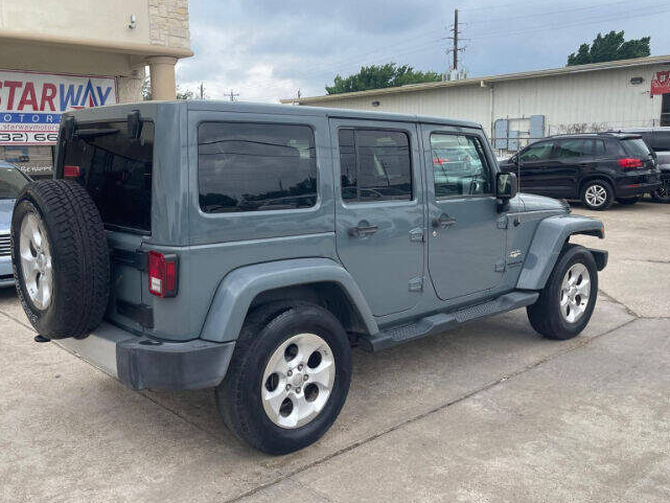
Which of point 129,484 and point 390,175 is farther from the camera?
point 390,175

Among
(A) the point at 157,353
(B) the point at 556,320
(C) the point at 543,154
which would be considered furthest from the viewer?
(C) the point at 543,154

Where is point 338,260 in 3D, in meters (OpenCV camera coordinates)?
(0.02, 0.05, 3.71)

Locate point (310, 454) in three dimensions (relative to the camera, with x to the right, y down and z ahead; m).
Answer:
(-0.13, 1.11, 3.49)

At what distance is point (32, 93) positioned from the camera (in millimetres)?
12147

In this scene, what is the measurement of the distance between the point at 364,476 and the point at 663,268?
6.77 meters

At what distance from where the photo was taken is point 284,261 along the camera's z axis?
3409mm

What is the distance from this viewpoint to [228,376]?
3186mm

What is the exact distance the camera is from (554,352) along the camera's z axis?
5.18 metres

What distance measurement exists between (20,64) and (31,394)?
381 inches

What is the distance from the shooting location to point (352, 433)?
3729 millimetres

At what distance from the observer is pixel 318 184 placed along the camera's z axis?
3.61m

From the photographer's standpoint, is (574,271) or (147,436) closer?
(147,436)

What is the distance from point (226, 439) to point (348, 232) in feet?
4.57

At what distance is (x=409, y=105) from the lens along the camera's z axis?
90.9 ft

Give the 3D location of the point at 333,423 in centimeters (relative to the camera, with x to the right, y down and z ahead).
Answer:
(-1, 102, 379)

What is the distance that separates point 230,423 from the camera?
10.7 feet

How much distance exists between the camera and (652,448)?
3.56 m

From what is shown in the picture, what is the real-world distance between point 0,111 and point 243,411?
36.4 feet

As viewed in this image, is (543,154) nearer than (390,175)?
No

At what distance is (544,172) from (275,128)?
12626 millimetres

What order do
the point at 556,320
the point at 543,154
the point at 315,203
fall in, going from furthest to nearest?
the point at 543,154, the point at 556,320, the point at 315,203

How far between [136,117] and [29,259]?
3.55ft
